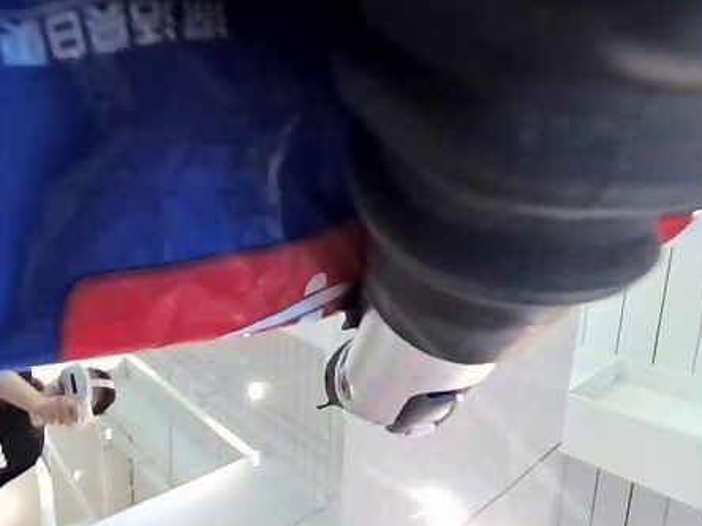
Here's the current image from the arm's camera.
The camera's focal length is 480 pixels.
Between point (351, 98) and point (152, 294), the lens is nearest to point (351, 98).
Measured from the camera, point (487, 294) is 10 cm away.
Taking depth into account, point (475, 56) and point (21, 280) are 11 cm apart.
Going straight from point (106, 122) to point (487, 294) covers 10 cm.
Of the two, point (106, 122) and point (407, 367), the one nearest the camera is point (106, 122).
The estimated depth of point (475, 56) from the camera is 7 cm.
Point (21, 280) is at a depth of 11 cm.
